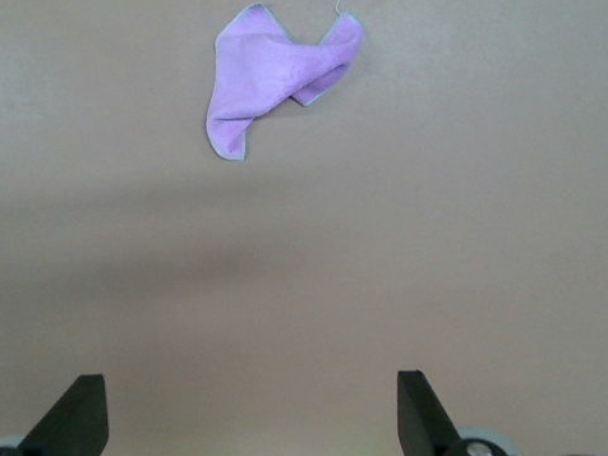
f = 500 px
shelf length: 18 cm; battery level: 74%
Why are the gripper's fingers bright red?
They aren't red; they're black.
Find the depth of the towel at pixel (277, 83).
57cm
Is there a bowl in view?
No, there is no bowl in view.
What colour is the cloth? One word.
Purple
What's the distance to point (440, 61) from the camera position?
60cm
Report the depth value at point (96, 127).
61cm
Of point (353, 410) and point (506, 129), which sits deeper in the scene?
point (353, 410)
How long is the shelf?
The shelf is 18 cm long.
